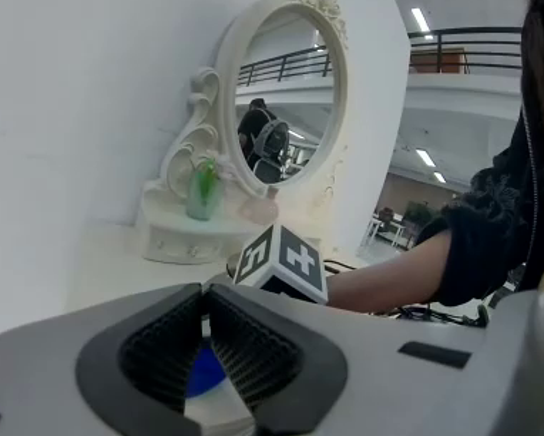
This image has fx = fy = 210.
Estimate the distance from the camera to pixel [308, 148]. Use cm.
Roughly 75.4 cm
More than 38 cm between the camera and pixel [304, 255]? Yes or no?
No
Could you estimate how far pixel [163, 26] is from the camera, in cm?
Roughly 31.4 cm
In this picture, how far from the camera is pixel [100, 210], in cm?
Roughly 40.7 cm
When you look at this picture and think about how far things are from the camera, which would you say is nearer, pixel [363, 144] or pixel [56, 207]?
Pixel [56, 207]
